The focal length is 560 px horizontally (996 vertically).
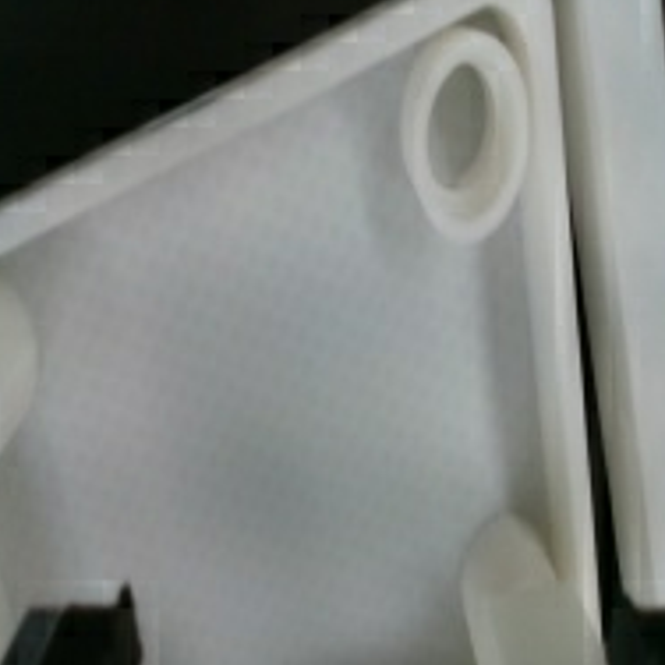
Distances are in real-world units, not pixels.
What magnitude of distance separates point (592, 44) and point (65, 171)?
166 millimetres

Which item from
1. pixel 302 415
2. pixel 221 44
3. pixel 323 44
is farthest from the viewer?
pixel 302 415

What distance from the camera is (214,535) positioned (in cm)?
21.3

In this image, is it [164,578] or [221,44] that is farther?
[164,578]

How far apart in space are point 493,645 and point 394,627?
2.05 inches

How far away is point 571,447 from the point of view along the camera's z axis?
18.5 centimetres

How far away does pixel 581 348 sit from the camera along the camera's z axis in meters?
0.198

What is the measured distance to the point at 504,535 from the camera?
206mm

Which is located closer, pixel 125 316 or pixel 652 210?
pixel 652 210

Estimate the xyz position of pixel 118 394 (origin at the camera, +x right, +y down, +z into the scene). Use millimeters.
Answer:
(-76, 12, 200)

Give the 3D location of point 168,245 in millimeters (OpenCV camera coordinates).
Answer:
(-56, -17, 191)

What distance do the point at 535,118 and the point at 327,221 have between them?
0.225ft

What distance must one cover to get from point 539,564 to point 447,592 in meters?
0.040

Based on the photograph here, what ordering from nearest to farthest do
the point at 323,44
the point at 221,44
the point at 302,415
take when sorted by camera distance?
the point at 323,44 → the point at 221,44 → the point at 302,415

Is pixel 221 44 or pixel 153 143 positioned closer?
pixel 153 143

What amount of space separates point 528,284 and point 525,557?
54mm

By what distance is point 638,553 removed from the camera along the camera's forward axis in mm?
194

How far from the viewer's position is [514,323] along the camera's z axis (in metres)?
0.199

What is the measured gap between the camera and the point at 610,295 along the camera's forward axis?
17.6cm

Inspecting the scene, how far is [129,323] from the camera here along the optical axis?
0.641 ft

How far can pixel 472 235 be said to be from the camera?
0.547ft

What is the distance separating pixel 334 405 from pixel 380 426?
0.058ft

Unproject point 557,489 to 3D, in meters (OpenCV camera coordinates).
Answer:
(0.080, 0.031, 0.198)
